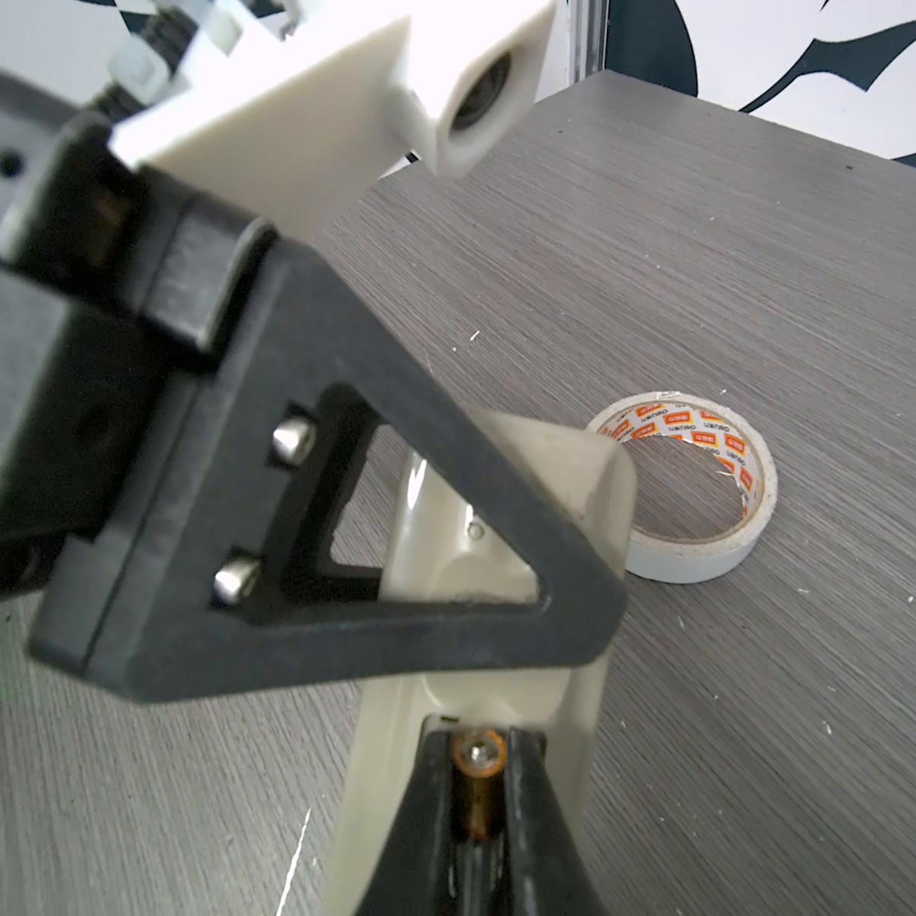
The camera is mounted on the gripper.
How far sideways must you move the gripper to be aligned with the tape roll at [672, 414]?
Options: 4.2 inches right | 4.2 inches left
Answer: 4.2 inches right
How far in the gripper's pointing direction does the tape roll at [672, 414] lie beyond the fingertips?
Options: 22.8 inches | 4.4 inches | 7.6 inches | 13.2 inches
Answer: 7.6 inches
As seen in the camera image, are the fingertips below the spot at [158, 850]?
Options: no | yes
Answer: no
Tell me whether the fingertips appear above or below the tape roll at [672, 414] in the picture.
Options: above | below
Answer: below
